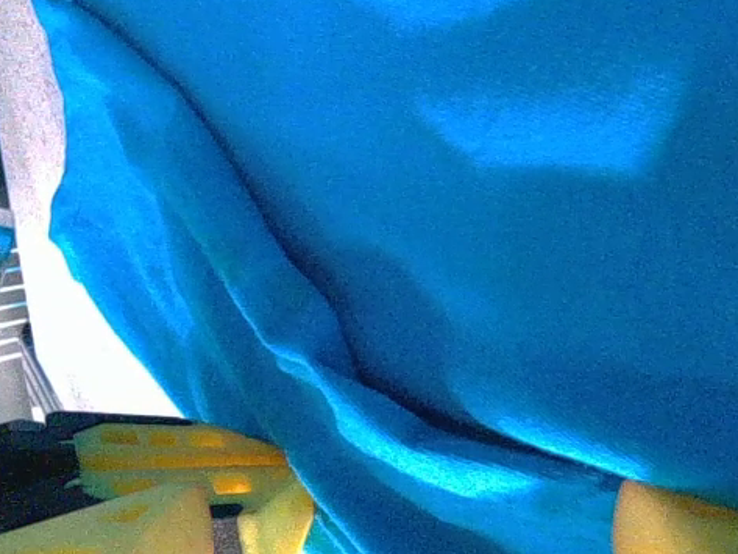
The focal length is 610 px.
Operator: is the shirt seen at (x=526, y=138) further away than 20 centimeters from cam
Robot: No
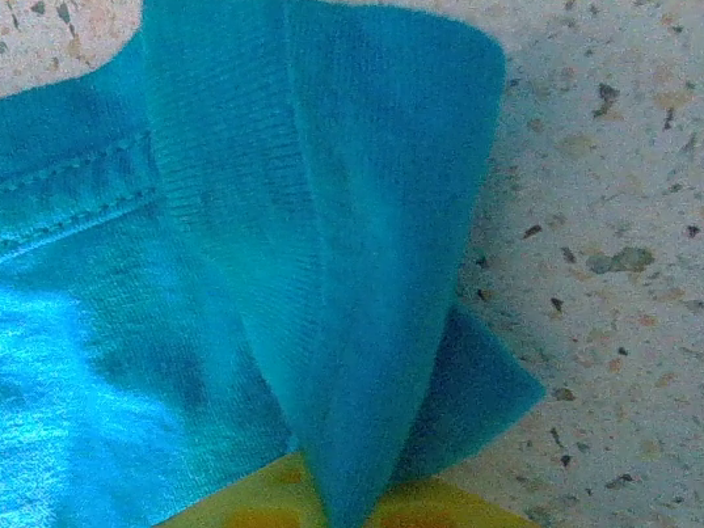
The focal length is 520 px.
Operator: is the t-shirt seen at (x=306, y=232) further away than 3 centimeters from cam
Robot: Yes
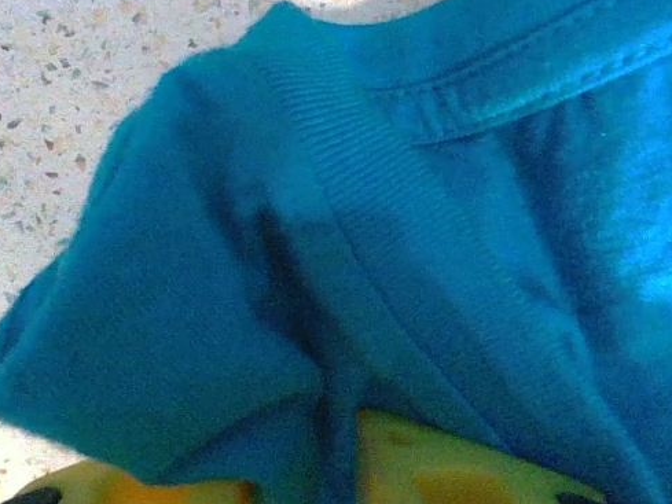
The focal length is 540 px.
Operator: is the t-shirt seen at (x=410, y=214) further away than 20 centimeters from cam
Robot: No
